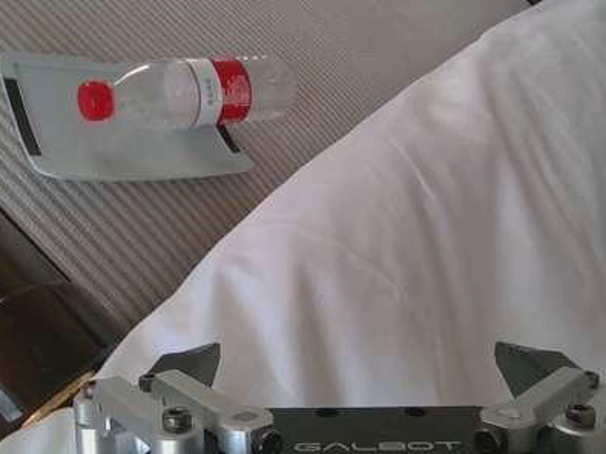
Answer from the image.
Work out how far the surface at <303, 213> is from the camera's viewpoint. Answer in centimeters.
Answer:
Close to 33.0 cm.
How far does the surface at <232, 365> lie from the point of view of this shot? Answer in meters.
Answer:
0.244 m or so.
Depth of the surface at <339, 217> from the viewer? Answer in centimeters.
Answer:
Somewhere near 33.0 cm.
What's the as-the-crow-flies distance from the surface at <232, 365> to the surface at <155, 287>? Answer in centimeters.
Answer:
Approximately 23.0 cm.
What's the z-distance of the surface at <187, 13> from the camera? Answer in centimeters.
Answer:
Close to 71.6 cm.
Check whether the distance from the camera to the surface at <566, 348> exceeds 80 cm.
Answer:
no
